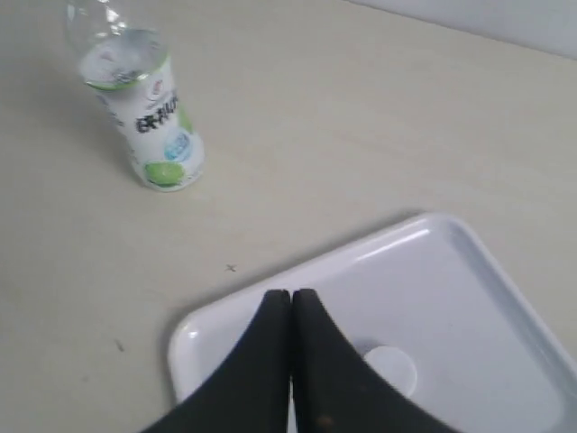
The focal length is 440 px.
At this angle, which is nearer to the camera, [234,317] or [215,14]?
[234,317]

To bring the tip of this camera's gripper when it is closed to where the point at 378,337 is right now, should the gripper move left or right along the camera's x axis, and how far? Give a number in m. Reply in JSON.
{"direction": "right", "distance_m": 0.068}

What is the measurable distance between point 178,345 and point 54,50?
0.455 meters

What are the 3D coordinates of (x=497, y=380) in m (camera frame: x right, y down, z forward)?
(0.147, 0.126, 0.315)

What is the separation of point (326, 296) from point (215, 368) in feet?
0.338

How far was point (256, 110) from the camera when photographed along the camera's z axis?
0.492 m

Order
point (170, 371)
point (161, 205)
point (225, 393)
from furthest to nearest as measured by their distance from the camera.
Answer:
point (161, 205) → point (170, 371) → point (225, 393)

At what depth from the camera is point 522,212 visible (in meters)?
0.386

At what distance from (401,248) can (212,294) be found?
0.165 meters

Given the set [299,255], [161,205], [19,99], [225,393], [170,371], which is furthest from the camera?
[19,99]

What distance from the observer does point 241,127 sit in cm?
48.1

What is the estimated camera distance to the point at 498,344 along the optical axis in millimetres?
328

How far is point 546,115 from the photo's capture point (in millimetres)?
440

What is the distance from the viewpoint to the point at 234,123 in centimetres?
48.5

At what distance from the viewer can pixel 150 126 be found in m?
0.370

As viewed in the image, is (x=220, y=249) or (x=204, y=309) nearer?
(x=204, y=309)

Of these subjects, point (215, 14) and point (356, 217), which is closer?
point (356, 217)

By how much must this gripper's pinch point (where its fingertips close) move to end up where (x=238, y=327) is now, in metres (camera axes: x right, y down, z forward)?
(-0.041, 0.068, 0.236)

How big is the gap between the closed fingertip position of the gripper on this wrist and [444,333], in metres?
0.254

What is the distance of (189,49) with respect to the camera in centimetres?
56.2

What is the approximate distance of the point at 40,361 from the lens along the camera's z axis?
365mm

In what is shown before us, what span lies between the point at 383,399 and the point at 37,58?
65.7 centimetres

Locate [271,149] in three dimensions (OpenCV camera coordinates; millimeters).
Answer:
(-16, -53, 459)

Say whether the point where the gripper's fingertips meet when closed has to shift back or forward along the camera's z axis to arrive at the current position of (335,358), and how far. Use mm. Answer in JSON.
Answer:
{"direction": "back", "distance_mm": 38}

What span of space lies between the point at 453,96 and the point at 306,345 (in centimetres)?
43.8

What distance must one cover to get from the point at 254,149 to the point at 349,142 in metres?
0.098

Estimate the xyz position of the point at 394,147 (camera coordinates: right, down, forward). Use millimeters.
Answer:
(106, -52, 441)
